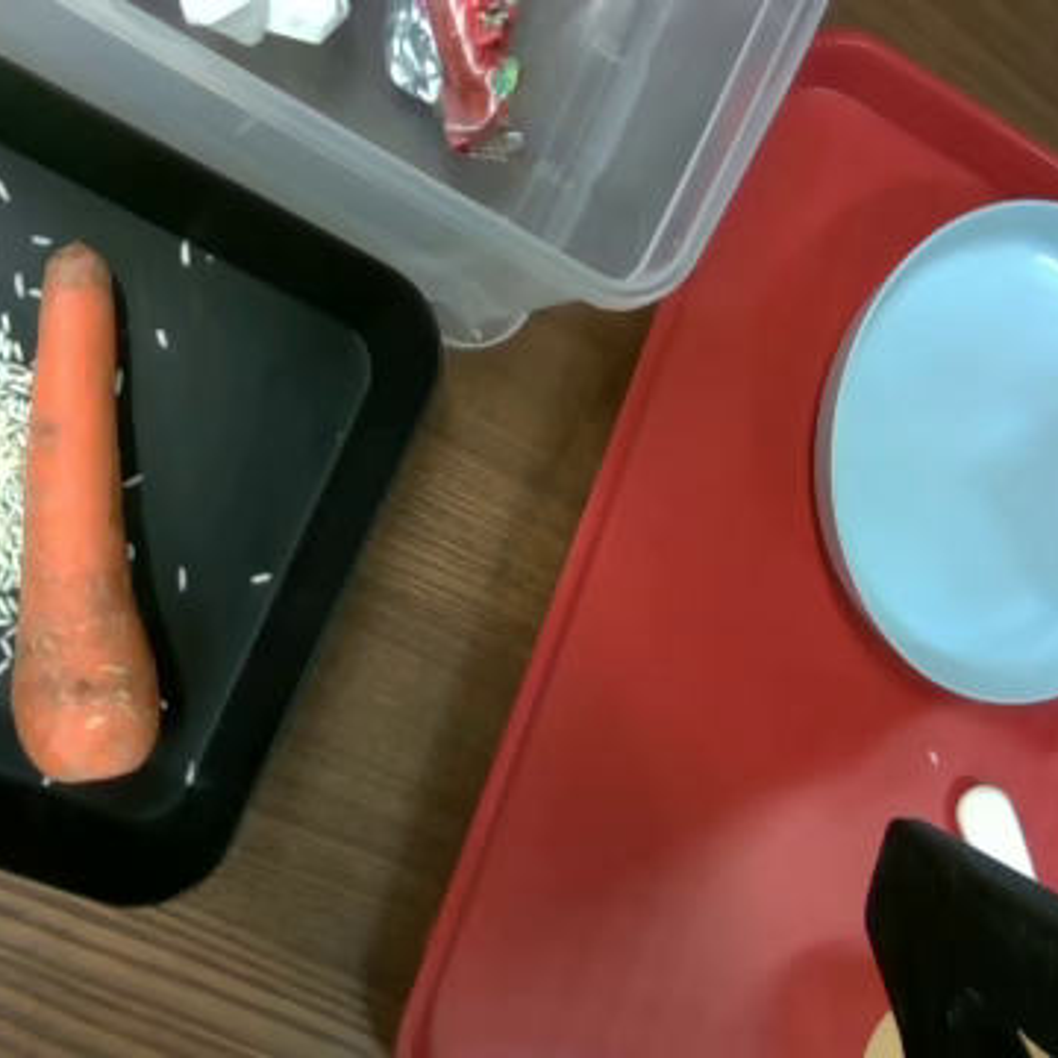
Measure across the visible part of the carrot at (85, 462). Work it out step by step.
True size ≈ 14.5 cm
Opposite edges: (85, 248), (85, 780)
Size in the image = 780 − 248 = 532 px
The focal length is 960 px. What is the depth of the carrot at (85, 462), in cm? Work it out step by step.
Distance from the camera = focal length × true size ÷ size in the image = 960 × 14.5 ÷ 532 = 26.2 cm
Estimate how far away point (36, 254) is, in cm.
27.1
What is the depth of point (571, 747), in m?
0.33
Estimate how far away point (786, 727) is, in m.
0.35
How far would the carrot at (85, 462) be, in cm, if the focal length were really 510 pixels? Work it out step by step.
Distance from the camera = focal length × true size ÷ size in the image = 510 × 14.5 ÷ 532 = 13.9 cm
